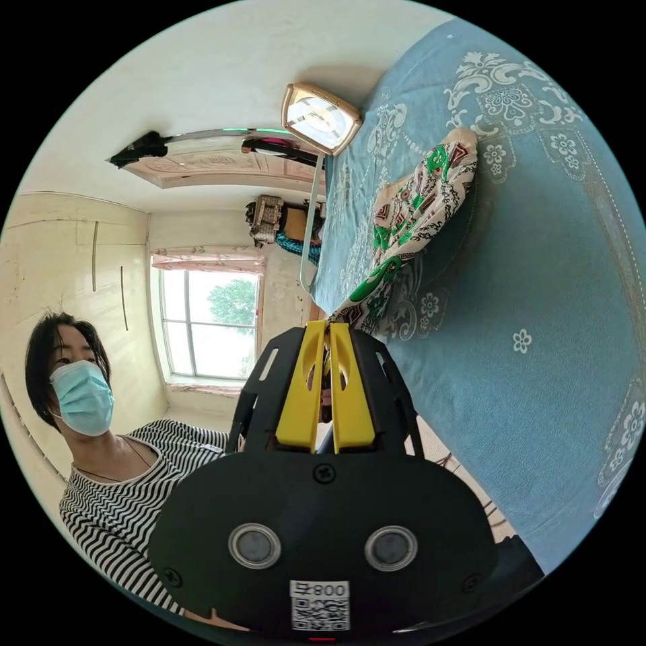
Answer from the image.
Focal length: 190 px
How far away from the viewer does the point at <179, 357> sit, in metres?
Roughly 4.805 m from the viewpoint.

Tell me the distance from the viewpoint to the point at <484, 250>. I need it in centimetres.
Approximately 23.0 cm.

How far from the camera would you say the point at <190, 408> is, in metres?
Depth: 4.868 m.

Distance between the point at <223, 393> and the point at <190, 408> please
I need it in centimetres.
It comes to 153.4 cm.

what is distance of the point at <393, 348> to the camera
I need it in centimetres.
46.9 cm, roughly.

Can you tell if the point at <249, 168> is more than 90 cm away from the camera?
Yes.

